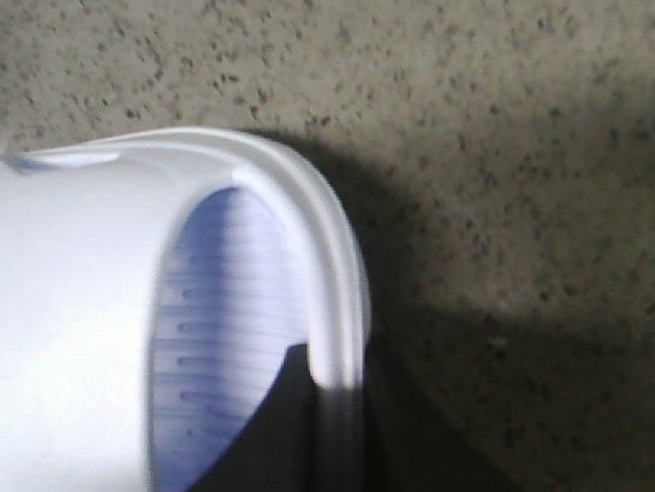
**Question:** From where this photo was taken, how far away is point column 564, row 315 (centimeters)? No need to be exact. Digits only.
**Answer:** 13

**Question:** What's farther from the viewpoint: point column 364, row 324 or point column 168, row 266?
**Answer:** point column 168, row 266

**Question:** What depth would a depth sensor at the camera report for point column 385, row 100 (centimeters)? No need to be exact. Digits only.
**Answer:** 16

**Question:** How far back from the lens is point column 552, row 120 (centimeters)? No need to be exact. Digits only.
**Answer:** 14

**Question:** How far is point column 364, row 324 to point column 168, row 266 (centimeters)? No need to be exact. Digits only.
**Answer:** 5

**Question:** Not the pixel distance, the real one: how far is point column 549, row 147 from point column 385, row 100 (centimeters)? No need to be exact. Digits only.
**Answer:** 4

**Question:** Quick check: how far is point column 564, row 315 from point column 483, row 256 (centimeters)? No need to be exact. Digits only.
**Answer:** 2

